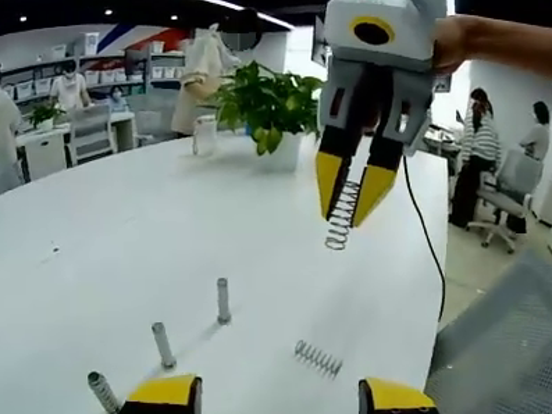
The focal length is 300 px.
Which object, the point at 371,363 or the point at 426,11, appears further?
the point at 371,363

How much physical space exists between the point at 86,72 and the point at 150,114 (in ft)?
10.613

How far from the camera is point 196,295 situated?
0.358 m

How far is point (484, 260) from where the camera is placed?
6.818 ft

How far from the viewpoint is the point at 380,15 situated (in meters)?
0.143

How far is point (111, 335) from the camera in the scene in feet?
0.902

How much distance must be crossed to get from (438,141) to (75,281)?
3.259 meters

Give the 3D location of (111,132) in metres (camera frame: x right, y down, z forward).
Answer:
(-1.799, -0.873, 2.825)

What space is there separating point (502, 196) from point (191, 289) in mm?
2999

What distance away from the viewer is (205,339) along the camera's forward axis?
0.290 meters

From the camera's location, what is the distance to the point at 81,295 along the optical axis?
0.328 meters

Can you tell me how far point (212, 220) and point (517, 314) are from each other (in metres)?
0.520

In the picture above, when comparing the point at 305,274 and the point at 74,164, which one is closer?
the point at 305,274

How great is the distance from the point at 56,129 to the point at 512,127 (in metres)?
6.315

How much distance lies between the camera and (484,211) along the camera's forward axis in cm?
292.8

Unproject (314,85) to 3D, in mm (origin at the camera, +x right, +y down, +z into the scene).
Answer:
(104, -341, 765)

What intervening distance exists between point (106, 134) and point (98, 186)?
241.5 centimetres

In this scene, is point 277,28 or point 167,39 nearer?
point 167,39

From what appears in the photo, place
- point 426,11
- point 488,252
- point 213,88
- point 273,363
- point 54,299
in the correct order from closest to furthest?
point 426,11
point 273,363
point 54,299
point 213,88
point 488,252

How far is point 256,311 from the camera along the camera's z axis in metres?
0.338

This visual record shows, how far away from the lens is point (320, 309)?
1.152 ft

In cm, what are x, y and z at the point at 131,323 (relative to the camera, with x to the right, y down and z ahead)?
(-17.3, 13.2, 29.8)

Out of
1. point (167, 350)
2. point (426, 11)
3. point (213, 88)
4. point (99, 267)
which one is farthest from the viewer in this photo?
point (213, 88)
